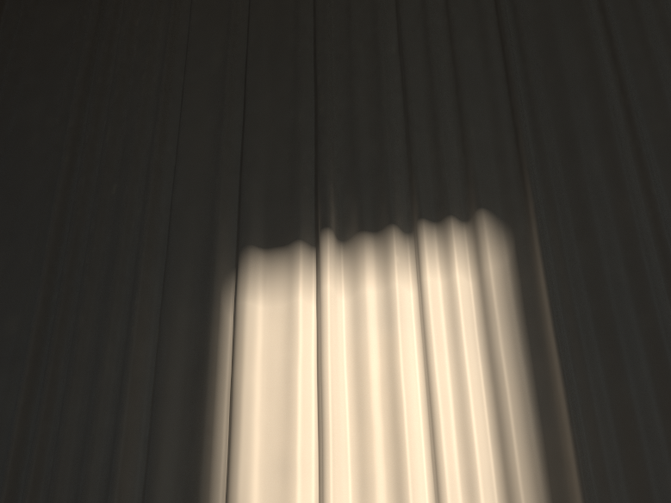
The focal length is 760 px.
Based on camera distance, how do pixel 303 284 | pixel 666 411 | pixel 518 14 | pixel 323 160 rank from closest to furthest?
pixel 666 411
pixel 303 284
pixel 323 160
pixel 518 14

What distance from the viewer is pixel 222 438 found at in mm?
4598

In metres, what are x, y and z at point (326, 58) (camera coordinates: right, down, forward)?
(-0.07, -1.43, 6.06)

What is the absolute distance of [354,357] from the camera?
465 cm

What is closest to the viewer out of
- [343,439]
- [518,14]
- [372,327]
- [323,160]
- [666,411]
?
[666,411]

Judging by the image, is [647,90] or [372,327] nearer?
[372,327]

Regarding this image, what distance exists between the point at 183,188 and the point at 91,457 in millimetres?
2103

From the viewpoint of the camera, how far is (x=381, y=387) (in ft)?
14.7

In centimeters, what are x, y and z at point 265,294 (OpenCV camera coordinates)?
(-46, 29, 506)

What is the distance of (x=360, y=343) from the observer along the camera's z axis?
467cm

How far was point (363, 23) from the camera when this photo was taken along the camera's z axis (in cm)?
625

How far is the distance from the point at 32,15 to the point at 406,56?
3.77m

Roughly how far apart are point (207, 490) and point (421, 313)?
66.8 inches

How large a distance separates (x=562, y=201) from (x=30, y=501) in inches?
152

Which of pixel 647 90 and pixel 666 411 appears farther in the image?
pixel 647 90

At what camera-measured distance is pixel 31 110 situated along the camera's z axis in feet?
22.1

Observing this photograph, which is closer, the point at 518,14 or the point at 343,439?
the point at 343,439

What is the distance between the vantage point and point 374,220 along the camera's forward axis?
519cm

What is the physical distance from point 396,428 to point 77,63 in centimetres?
455

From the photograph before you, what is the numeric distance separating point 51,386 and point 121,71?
114 inches

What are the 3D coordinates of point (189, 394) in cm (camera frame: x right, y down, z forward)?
(-94, 91, 479)

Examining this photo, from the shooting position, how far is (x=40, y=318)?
17.7 feet

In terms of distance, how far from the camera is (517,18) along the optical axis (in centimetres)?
585
